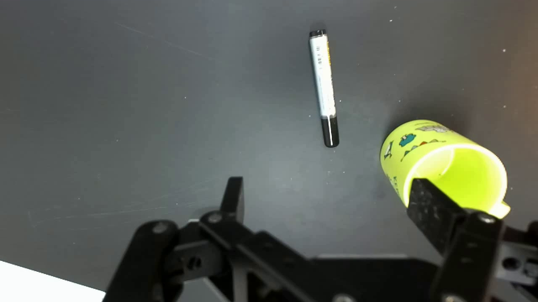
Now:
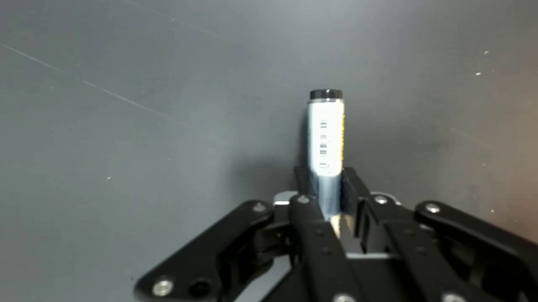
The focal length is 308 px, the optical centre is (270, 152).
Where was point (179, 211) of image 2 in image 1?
[226, 113]
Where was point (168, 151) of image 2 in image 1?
[217, 80]
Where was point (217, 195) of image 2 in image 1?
[247, 103]
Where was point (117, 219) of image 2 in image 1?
[193, 120]
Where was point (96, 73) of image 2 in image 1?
[171, 36]
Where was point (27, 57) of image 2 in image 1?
[130, 29]
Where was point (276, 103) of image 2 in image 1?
[276, 47]
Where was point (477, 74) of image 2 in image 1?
[391, 21]
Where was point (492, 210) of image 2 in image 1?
[399, 100]
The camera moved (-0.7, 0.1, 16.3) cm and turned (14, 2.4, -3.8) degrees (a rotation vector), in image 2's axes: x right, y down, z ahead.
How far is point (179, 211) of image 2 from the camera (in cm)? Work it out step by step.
Same point in image 1: (226, 113)
Lens distortion: small
Without the rotation = (226, 113) rotated by (-14, -2.4, 3.8) degrees = (213, 185)
Parallax in x = 213 − 179 = 34 px
Pixels from centre = 213 − 270 = -57 px
Depth = (focal length × move right − pixels from centre × move ahead) ÷ parallax = (308 × (-0.7) − (-57) × 16.3) ÷ 34 = (-215.6 − (-929.1)) ÷ 34 = 713.5 ÷ 34 = 21.0 cm
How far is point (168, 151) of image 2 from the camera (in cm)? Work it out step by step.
Same point in image 1: (217, 80)
Lens distortion: small
Without the rotation = (217, 80) rotated by (-14, -2.4, 3.8) degrees = (208, 153)
Parallax in x = 208 − 168 = 40 px
Pixels from centre = 208 − 270 = -62 px
Depth = (focal length × move right − pixels from centre × move ahead) ÷ parallax = (308 × (-0.7) − (-62) × 16.3) ÷ 40 = (-215.6 − (-1010.6)) ÷ 40 = 795 ÷ 40 = 19.9 cm
